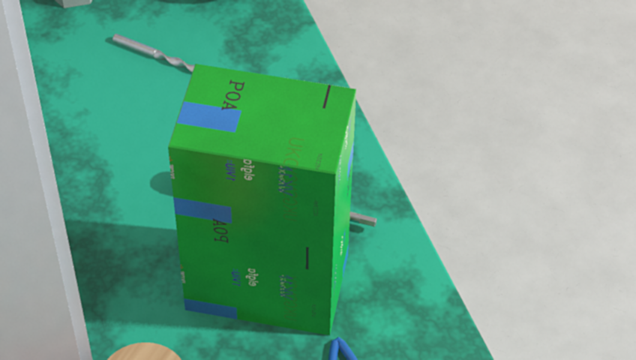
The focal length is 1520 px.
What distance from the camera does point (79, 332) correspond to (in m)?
0.793

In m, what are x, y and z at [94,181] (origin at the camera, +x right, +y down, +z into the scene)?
(-0.143, 0.001, 0.970)

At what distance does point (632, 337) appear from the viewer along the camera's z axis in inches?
78.27

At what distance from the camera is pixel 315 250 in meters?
0.834

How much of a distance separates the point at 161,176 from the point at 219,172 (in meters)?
0.184

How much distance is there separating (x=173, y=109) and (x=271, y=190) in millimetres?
226

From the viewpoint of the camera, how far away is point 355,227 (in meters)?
0.950

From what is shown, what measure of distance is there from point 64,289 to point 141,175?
22.7cm

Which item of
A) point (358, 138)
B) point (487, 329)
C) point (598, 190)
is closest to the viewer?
point (358, 138)

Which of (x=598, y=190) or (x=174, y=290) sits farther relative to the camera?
(x=598, y=190)

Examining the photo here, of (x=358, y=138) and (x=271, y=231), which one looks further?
(x=358, y=138)

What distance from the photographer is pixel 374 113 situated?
2.213 metres

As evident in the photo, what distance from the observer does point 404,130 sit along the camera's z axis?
219.5cm

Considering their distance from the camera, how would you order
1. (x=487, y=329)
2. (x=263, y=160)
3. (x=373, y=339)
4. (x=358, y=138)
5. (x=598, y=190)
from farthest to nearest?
(x=598, y=190)
(x=487, y=329)
(x=358, y=138)
(x=373, y=339)
(x=263, y=160)

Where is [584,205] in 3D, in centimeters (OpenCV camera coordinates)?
(37.1, 3.6, 211.6)

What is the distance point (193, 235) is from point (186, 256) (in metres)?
0.023

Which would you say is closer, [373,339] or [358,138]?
[373,339]

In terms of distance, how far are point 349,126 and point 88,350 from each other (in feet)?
0.601

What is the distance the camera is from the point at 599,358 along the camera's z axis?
1968 mm

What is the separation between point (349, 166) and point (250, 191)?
0.072 m

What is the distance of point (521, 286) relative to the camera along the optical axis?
203.3cm

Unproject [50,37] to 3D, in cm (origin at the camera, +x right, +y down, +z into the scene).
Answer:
(-18.4, -9.8, 104.4)

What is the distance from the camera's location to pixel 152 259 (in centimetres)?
93.4
